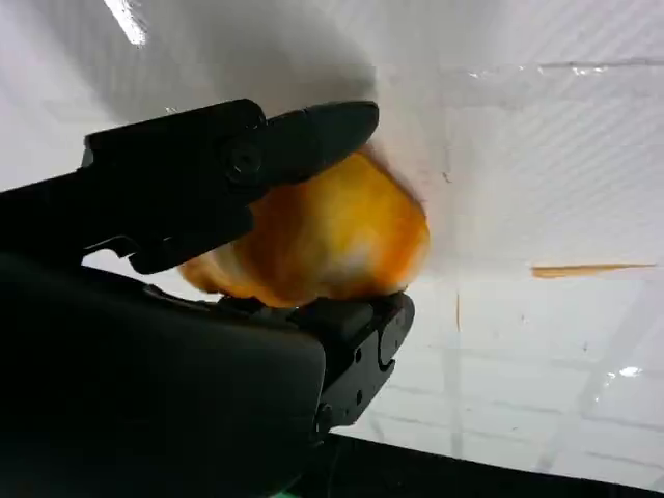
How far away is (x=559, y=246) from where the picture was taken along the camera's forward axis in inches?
6.47

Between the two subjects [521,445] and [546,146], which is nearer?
[546,146]

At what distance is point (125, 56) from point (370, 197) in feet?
0.35

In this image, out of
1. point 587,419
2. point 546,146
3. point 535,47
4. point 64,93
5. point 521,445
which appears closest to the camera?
point 535,47

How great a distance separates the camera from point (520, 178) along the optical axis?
5.66 inches

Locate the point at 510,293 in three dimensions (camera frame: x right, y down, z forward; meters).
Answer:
(0.087, 0.020, 0.197)

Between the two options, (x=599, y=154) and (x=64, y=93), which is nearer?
(x=599, y=154)

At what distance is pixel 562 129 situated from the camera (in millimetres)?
125

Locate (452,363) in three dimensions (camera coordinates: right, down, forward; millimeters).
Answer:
(82, 76, 277)

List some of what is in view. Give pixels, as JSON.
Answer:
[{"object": "roll", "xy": [323, 237]}]

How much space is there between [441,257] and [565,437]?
258 millimetres

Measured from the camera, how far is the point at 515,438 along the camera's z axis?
374mm

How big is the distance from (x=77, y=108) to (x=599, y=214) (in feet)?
0.71

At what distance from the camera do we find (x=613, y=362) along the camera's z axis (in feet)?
0.73

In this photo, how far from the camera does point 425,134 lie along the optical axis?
14.0 centimetres

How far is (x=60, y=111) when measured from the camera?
0.18m

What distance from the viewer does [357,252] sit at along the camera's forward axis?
12.5cm
